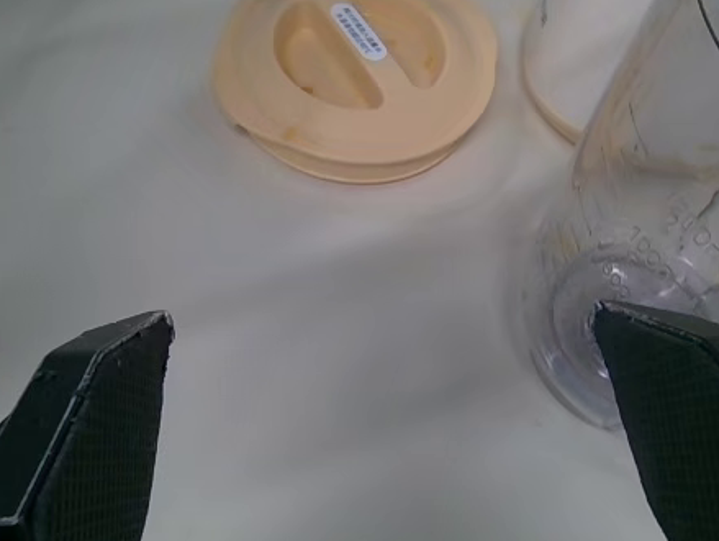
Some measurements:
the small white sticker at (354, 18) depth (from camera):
30cm.
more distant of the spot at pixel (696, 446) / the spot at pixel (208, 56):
The spot at pixel (208, 56).
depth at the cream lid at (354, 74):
30cm.
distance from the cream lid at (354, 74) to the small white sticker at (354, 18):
3cm.
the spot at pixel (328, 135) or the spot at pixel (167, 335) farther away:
The spot at pixel (328, 135).
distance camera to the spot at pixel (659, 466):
9cm.
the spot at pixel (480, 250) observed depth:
28cm.
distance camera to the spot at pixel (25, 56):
31cm.
